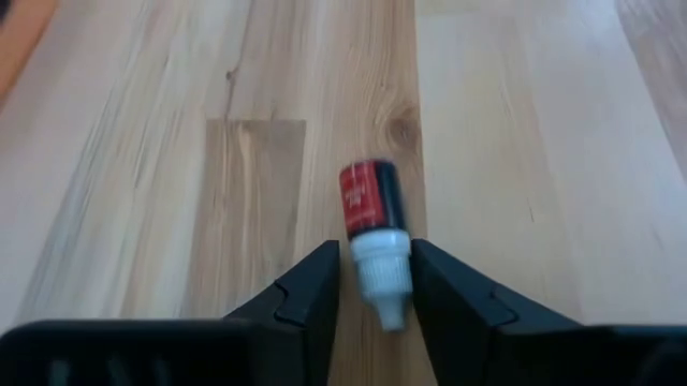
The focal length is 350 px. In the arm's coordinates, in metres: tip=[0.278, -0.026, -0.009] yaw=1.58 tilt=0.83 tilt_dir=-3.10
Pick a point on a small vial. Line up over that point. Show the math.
Small vial: at (368, 180)
Where the gripper would land: (377, 257)
Error right in the picture ≈ -0.002 m
Error up in the picture ≈ 0.018 m
Picture right, in the arm's axes = (cos(yaw), sin(yaw)) = (cos(1.58), sin(1.58)) = (-0.009, 1.000)
Picture up, in the arm's axes = (-sin(yaw), cos(yaw)) = (-1.000, -0.009)
Move = error right × picture right + error up × picture up = -0.002 × (-0.009, 1.000) + 0.018 × (-1.000, -0.009) = (-0.018, -0.002) m
New position = tip + move = (0.278, -0.026) + (-0.018, -0.002) = (0.260, -0.028) m
Length of the move = √((-0.018)² + (-0.002)²) = 0.018 m
Lined up before moving (within 0.02 m)? 0.018 < 0.02, so yes
